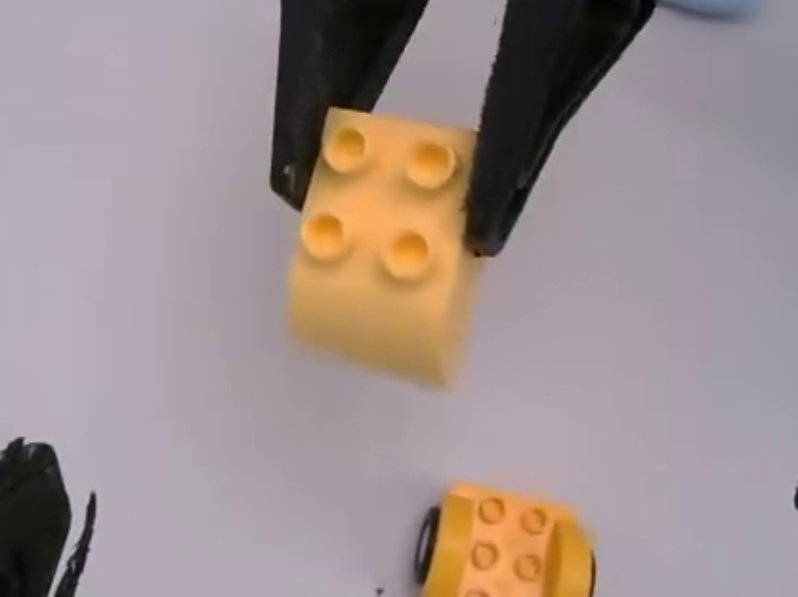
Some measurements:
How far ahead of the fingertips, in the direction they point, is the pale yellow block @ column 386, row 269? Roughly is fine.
approximately 4 cm

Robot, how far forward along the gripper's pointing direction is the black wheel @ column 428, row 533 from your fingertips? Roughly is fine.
approximately 13 cm

